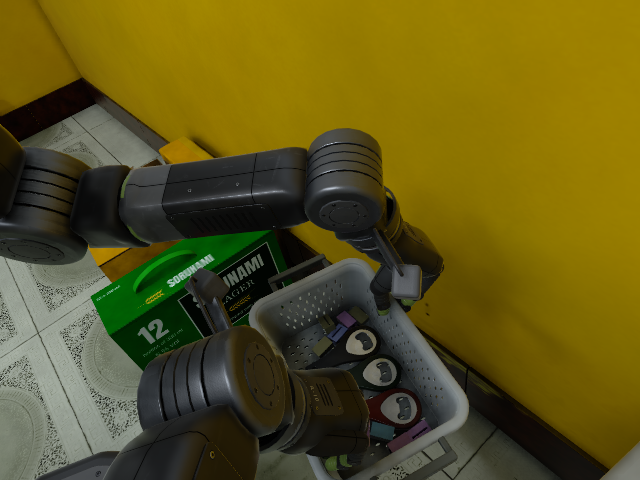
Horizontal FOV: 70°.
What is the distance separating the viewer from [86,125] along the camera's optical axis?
2097 mm

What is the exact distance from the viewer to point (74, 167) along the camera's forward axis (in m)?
0.443

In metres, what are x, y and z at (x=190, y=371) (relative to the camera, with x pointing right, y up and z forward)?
(-0.075, -0.076, 0.265)

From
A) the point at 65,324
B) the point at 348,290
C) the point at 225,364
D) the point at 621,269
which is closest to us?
the point at 225,364

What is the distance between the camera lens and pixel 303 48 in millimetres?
647

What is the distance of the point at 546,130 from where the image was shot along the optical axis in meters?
0.425

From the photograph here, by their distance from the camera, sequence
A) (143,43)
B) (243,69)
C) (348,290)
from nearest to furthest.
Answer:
(348,290) → (243,69) → (143,43)

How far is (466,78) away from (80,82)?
2.200 meters

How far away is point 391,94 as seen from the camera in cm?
56.1

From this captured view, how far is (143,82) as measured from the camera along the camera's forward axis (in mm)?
1396

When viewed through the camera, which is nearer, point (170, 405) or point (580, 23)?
point (170, 405)

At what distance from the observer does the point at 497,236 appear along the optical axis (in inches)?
22.21

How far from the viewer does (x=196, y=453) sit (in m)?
0.211

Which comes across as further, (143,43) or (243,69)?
(143,43)

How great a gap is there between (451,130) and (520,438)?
0.604m

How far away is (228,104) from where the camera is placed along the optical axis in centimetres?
98.0

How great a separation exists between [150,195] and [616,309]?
487 millimetres

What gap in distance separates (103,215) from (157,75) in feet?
3.175

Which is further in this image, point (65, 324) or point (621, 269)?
point (65, 324)

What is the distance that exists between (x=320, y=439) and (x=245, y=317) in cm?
74.9

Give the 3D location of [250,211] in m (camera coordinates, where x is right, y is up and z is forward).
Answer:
(-0.060, 0.025, 0.398)

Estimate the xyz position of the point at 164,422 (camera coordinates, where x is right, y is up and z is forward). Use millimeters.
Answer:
(-87, -102, 256)

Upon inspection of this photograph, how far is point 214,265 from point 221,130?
35.6 cm
